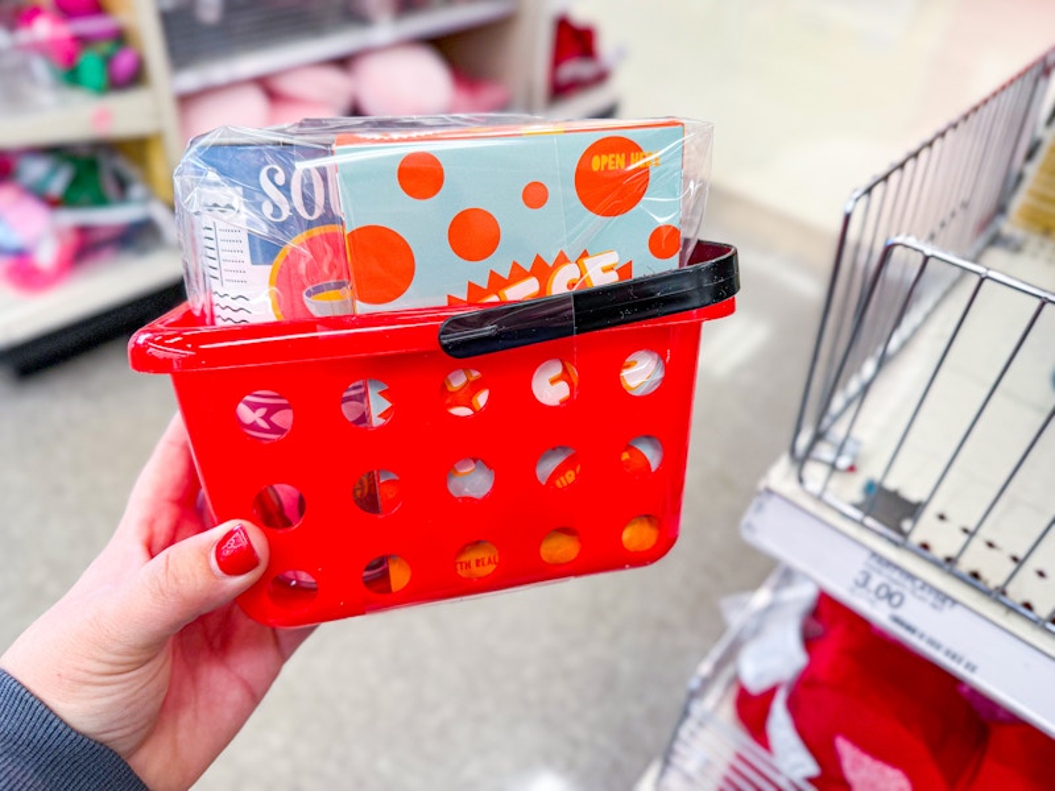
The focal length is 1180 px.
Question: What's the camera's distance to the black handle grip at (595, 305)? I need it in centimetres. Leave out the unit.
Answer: 34.8

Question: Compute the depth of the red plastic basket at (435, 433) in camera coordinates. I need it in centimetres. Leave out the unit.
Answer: 37.3

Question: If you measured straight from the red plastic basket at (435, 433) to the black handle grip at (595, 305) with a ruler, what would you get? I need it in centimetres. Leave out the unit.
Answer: 6.7

